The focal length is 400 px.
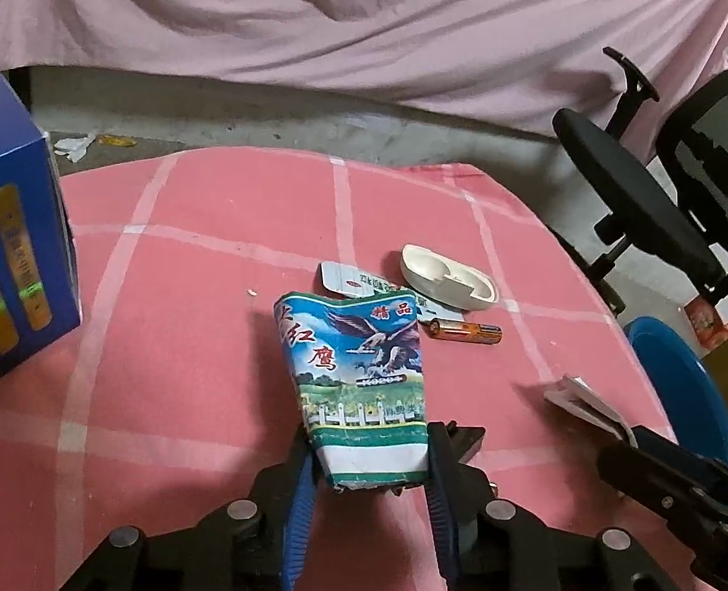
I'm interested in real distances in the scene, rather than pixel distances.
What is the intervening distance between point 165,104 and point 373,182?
0.935 m

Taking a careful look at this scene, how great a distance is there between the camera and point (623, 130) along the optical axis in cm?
85.3

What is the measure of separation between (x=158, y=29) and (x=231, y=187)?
2.654 ft

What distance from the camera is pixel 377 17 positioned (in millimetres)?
731

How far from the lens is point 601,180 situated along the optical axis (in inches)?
25.60

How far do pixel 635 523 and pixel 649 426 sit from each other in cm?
8.2

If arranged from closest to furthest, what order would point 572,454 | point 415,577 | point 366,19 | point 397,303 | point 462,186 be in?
point 415,577
point 397,303
point 572,454
point 462,186
point 366,19

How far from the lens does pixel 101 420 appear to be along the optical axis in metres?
0.099

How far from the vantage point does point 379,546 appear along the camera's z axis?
10.2 centimetres

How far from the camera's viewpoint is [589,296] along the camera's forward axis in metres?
0.282

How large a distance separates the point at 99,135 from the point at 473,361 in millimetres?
1207

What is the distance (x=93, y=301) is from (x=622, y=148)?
3.633ft

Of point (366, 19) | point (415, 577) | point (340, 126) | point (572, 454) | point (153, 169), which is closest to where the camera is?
point (415, 577)

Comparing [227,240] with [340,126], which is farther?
[340,126]

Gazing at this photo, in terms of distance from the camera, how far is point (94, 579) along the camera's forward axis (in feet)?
0.151

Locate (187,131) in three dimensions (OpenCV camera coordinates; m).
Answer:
(-0.485, -0.468, 0.959)

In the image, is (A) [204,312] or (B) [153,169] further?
(B) [153,169]

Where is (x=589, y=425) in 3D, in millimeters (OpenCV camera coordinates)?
(117, 64, 173)

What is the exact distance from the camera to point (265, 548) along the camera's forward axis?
0.214ft

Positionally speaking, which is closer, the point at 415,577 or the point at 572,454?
the point at 415,577

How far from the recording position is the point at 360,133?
1029 millimetres

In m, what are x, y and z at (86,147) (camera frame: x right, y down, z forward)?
(-0.771, -0.436, 0.852)

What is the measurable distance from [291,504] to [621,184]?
0.778 m
